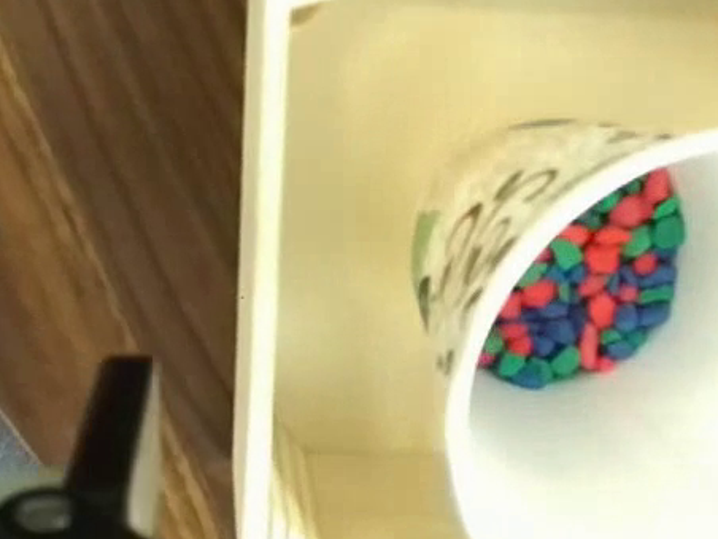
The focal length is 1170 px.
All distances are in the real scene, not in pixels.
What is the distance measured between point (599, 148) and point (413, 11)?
3.34 inches

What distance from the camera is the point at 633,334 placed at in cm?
27.7

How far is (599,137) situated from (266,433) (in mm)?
87

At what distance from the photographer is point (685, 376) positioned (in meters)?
0.27

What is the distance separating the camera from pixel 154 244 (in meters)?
0.29

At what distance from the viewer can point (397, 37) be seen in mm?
280

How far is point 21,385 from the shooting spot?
11.43 inches

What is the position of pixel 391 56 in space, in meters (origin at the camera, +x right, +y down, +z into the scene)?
(0.007, -0.051, 0.281)

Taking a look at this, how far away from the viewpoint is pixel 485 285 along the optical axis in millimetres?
194

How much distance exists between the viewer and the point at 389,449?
307 millimetres

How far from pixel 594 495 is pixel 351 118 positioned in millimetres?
105

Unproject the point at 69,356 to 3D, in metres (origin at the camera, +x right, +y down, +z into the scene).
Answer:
(-0.074, 0.022, 0.290)

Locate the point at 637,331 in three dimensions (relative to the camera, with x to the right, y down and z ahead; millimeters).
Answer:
(64, 14, 277)

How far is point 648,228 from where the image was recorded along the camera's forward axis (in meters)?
0.27

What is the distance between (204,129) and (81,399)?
0.08 metres

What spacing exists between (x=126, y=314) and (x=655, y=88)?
141 millimetres

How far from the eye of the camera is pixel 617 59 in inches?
11.38

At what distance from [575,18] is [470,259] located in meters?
0.10
